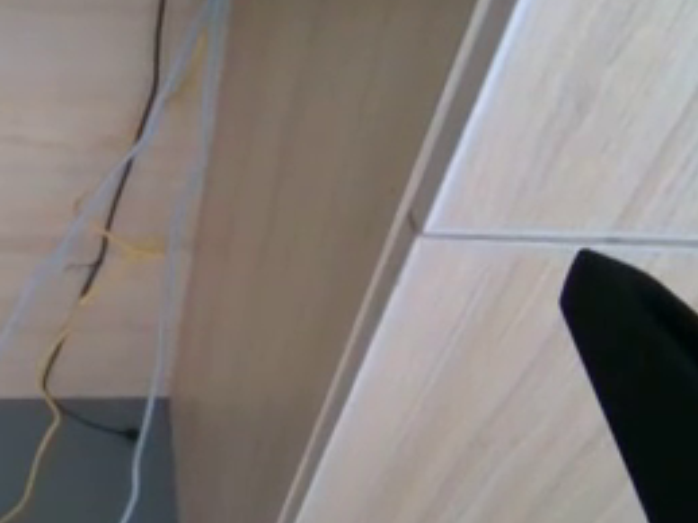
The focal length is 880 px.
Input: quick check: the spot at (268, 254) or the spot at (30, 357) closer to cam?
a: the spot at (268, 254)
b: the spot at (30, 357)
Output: a
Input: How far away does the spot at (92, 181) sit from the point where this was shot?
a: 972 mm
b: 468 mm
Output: a
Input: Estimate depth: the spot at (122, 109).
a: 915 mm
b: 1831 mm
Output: a
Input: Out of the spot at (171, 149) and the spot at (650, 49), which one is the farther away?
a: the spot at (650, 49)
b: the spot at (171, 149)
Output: b
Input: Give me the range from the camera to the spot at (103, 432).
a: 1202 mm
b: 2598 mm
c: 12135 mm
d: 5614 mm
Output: a
